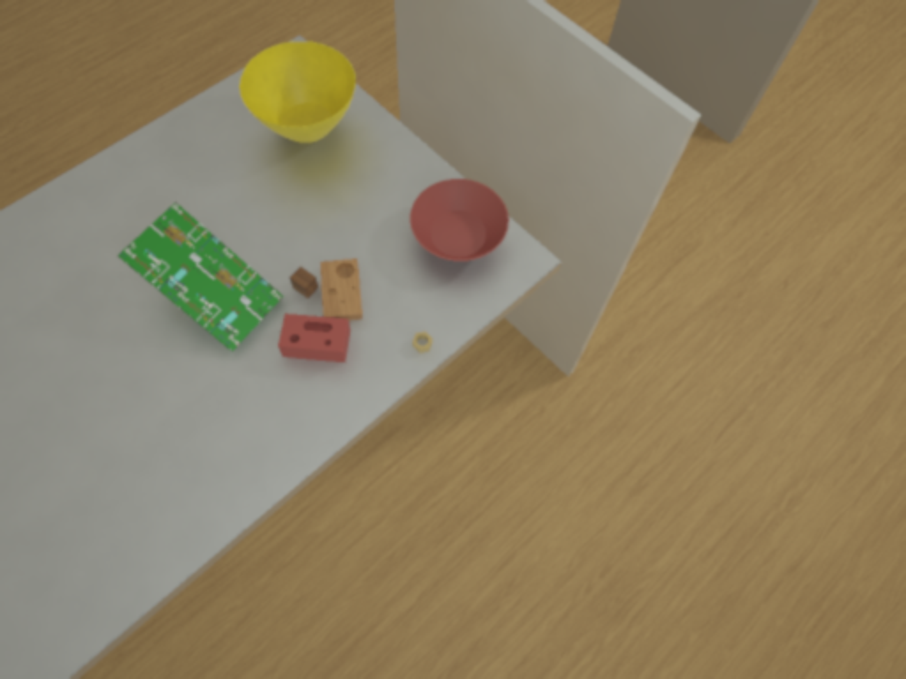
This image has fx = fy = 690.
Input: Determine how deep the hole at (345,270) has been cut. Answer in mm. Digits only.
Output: 12
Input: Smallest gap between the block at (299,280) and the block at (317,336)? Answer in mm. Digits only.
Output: 44
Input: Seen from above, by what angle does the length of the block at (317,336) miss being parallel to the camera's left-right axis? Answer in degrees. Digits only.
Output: 5
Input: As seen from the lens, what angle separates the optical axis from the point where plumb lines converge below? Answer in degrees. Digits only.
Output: 26
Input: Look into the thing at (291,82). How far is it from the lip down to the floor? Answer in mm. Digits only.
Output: 85
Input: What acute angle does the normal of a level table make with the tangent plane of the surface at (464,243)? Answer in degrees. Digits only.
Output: 90
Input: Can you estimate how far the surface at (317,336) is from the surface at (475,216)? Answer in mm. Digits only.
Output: 316
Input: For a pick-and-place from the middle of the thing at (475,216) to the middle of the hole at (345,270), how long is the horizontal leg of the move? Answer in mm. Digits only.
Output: 183
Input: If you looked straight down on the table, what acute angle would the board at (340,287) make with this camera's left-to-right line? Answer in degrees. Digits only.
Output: 82
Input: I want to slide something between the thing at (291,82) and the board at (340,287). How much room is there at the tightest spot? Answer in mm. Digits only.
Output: 204
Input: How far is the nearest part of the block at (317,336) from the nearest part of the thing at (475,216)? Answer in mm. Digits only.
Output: 153
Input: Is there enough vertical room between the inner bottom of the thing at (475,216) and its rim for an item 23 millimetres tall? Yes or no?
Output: yes
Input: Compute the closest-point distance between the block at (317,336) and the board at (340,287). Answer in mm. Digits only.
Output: 8
